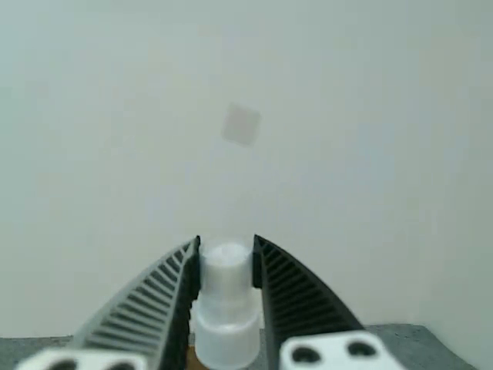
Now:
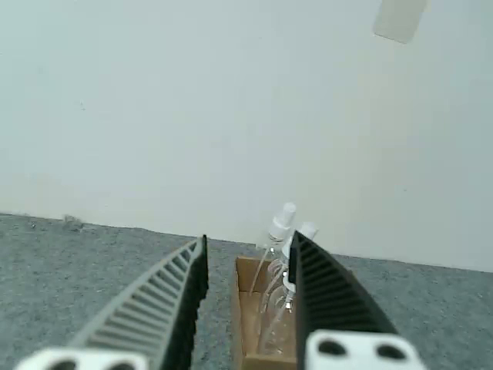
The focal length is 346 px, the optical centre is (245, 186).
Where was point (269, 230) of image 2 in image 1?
hidden
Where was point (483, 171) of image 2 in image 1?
[316, 245]
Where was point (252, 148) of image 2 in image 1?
[116, 239]
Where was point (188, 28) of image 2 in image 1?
[48, 129]
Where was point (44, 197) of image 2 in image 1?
out of view
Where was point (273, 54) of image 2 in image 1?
[135, 153]
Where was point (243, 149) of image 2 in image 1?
[107, 241]
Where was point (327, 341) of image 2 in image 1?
on the gripper
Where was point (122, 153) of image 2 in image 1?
out of view
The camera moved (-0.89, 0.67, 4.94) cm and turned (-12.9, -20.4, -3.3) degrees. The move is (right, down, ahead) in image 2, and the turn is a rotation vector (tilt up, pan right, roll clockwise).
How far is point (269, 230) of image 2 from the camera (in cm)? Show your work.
Same point in image 1: hidden, so can't triangulate
Depth by eye ~ 40.1 cm
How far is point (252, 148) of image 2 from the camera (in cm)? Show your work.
Same point in image 1: (116, 239)
Lens distortion: small
Corrected for the turn = (116, 239) rotated by (12.9, 20.4, 3.3) degrees = (245, 155)
Disparity in x = 245 - 252 = -7 px, too small to triangulate
Depth by eye ~ 52.4 cm
